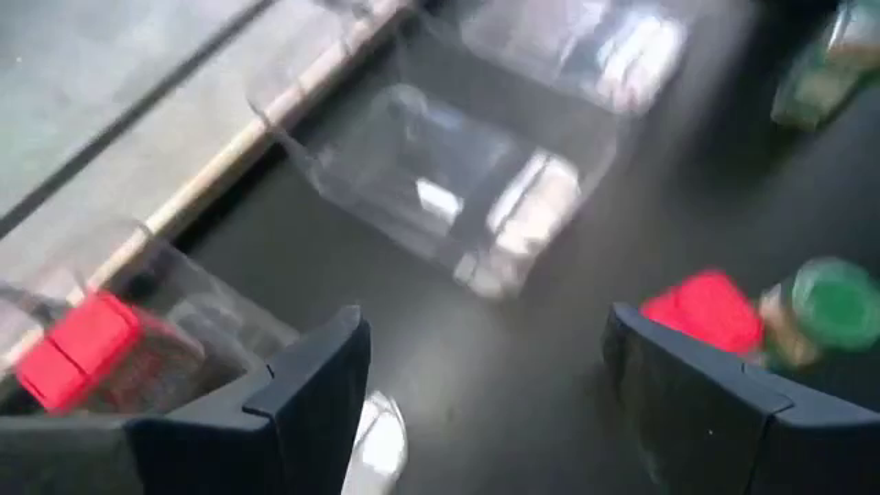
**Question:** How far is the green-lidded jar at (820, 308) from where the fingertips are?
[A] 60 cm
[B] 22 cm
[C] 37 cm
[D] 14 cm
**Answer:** B

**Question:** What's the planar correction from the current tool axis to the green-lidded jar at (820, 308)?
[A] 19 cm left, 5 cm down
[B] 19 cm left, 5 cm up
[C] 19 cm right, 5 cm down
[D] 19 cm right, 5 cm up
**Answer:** C

